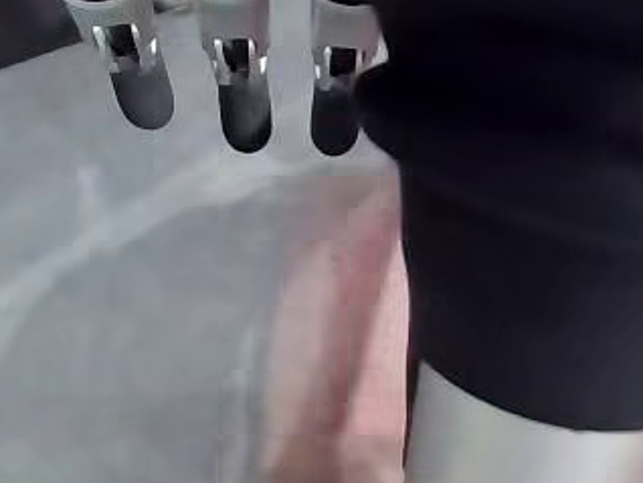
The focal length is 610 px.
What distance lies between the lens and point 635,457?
0.210 feet

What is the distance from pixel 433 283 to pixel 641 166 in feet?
0.08

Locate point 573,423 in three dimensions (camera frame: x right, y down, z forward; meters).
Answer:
(0.026, 0.019, 0.062)

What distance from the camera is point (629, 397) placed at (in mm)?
58

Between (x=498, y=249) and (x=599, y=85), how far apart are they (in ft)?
0.06

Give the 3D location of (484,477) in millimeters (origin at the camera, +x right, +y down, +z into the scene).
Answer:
(19, 27, 70)

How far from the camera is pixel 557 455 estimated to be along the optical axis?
2.51 inches

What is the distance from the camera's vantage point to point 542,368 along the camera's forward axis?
0.197 feet

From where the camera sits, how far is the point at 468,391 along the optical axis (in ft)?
0.22

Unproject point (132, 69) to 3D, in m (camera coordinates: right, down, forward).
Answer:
(-0.047, -0.043, 0.156)

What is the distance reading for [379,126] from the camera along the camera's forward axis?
0.06m

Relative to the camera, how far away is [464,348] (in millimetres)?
66

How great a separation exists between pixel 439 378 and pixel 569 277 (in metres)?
0.02

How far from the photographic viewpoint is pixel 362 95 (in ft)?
0.21

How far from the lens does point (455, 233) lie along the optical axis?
5.9 cm

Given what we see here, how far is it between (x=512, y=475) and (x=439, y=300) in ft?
0.07
